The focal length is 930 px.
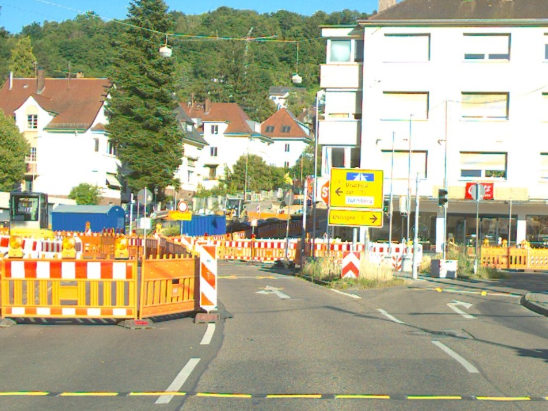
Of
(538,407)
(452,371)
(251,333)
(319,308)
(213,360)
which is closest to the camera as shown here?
(538,407)

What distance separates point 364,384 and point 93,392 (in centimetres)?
266

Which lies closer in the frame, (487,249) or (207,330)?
(207,330)

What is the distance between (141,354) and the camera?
11863 mm

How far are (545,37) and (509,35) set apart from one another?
6.08 feet

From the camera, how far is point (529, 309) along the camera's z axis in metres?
19.7

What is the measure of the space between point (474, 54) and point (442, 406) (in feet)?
139

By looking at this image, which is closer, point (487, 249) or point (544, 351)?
point (544, 351)

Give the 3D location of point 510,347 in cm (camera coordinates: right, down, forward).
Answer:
(325, 188, 1251)

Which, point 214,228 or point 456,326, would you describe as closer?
point 456,326

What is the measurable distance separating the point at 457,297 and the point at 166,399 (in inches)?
603

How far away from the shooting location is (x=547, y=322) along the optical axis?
16.7 m

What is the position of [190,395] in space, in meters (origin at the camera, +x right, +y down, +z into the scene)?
(-0.79, 1.73, 8.99)

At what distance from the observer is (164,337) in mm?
13675

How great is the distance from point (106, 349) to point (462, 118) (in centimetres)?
3856

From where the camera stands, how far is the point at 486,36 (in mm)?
48333

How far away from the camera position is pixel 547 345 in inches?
507

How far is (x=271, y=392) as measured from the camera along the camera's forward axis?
9176mm

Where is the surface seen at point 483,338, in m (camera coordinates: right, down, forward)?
(3.13, 1.90, 13.68)

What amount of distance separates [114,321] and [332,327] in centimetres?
375

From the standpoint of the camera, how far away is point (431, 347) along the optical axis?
12.6 metres

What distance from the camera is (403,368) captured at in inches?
411

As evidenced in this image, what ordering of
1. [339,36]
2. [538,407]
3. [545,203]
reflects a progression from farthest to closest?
[339,36], [545,203], [538,407]
